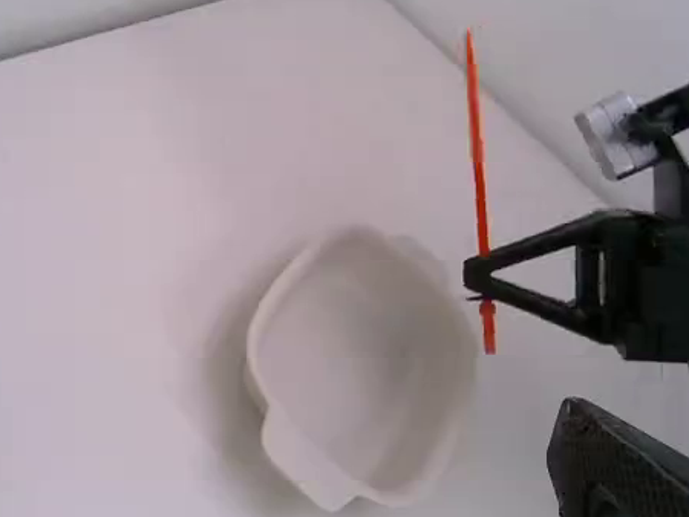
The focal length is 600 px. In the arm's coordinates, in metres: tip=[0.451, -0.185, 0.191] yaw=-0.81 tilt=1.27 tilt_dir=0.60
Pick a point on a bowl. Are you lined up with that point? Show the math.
Bowl: at (362, 372)
Where the gripper would land if it went straight down: below the picture
Offset right in the picture ≈ 0.191 m
Offset up in the picture ≈ 0.170 m
Picture right, in the arm's axes = (cos(yaw), sin(yaw)) = (cos(-0.81), sin(-0.81)) = (0.689, -0.724)
Picture up, in the arm's axes = (-sin(yaw), cos(yaw)) = (0.724, 0.689)
Move = offset right · picture right + offset up · picture up = 0.191 · (0.689, -0.724) + 0.170 · (0.724, 0.689) = (0.255, -0.021) m
Goal = tip + move = (0.451, -0.185) + (0.255, -0.021) = (0.706, -0.206) m
Length of the move = √(0.255² + (-0.021)²) = 0.256 m
Lined up (within 0.02 m)? 0.256 ≥ 0.02, so no
